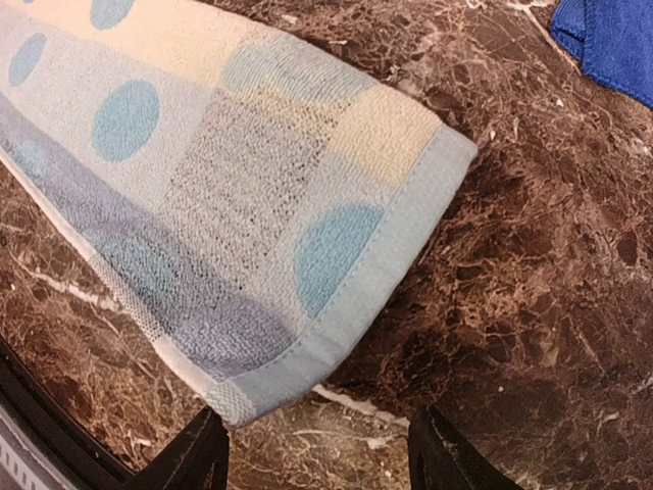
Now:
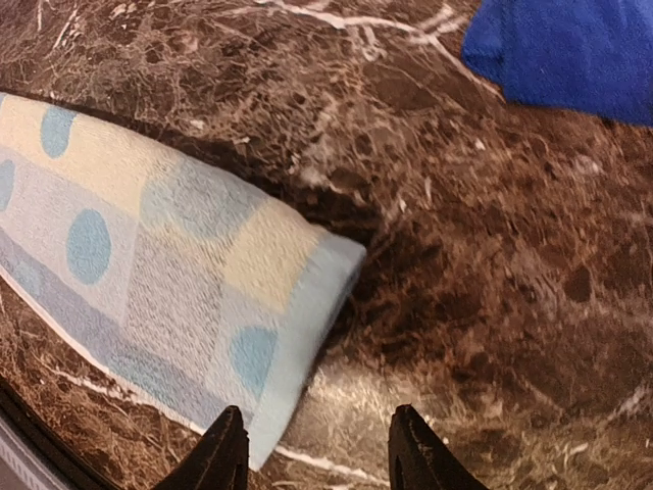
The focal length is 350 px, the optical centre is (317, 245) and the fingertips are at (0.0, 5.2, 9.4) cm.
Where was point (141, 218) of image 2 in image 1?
[221, 83]
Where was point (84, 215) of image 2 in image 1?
[128, 87]
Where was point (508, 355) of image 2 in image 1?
[569, 302]
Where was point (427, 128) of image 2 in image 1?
[517, 76]
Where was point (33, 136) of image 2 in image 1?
[80, 9]
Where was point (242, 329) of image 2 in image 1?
[329, 209]
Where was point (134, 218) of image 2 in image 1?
[204, 86]
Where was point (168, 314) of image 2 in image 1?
[228, 194]
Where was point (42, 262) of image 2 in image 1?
[55, 139]
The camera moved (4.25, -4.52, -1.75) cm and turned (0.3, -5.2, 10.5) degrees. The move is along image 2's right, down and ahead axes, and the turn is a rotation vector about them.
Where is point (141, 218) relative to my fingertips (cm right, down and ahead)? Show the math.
Same point in image 1: (221, 83)
Lens distortion: too large to triangulate
Depth ≈ 15.5 cm
Right of the camera ≈ -8.5 cm
Down from the camera ≈ -1.3 cm
Offset = (right, down, depth) - fingertips = (-8.5, -1.3, 15.5) - (0.0, 5.2, 9.4) = (-8.5, -6.5, 6.1) cm
Between the fingers? no
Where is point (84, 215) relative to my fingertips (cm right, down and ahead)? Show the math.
Same point in image 1: (128, 87)
Lens distortion: too large to triangulate
Depth ≈ 17.7 cm
Right of the camera ≈ -13.9 cm
Down from the camera ≈ -1.8 cm
Offset = (right, down, depth) - fingertips = (-13.9, -1.8, 17.7) - (0.0, 5.2, 9.4) = (-13.9, -7.0, 8.3) cm
Between the fingers? no
